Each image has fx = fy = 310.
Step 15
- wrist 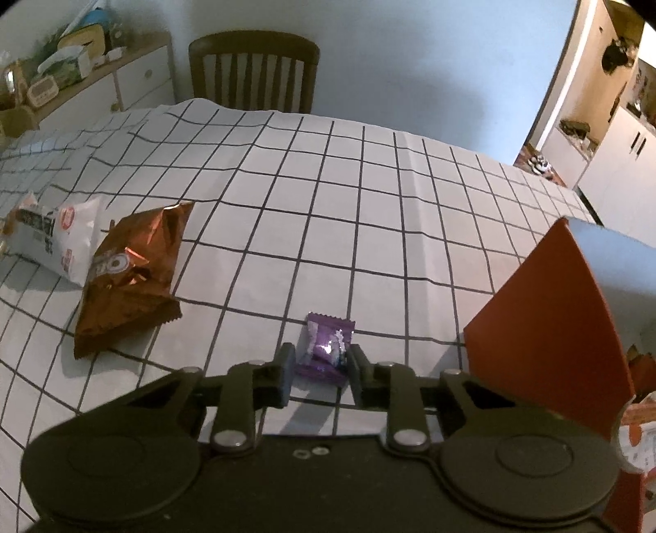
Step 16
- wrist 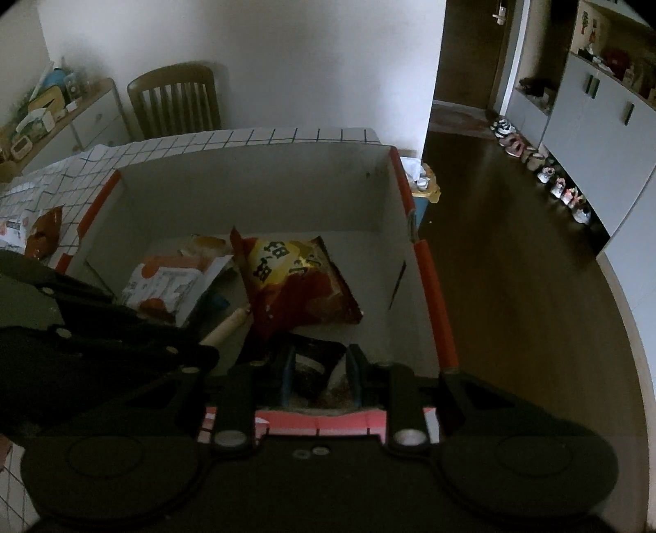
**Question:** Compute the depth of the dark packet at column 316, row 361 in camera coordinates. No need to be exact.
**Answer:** Maybe 22cm.

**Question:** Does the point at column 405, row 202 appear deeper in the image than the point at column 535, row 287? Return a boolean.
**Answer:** false

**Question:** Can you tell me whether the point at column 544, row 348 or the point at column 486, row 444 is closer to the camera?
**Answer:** Closer: the point at column 486, row 444

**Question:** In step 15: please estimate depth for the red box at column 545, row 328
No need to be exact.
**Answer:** Roughly 11cm.

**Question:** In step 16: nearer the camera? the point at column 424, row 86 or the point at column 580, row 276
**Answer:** Should be the point at column 424, row 86.

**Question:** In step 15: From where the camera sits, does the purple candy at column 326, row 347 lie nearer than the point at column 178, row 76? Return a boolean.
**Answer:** true

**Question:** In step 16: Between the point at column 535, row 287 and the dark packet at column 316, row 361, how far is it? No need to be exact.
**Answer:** approx 136cm

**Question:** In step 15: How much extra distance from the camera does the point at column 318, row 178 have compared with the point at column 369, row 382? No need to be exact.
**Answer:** Close to 17cm.

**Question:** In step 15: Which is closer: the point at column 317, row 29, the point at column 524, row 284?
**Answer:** Pretty sure it's the point at column 524, row 284.

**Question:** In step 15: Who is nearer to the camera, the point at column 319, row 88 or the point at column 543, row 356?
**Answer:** Pretty sure it's the point at column 543, row 356.

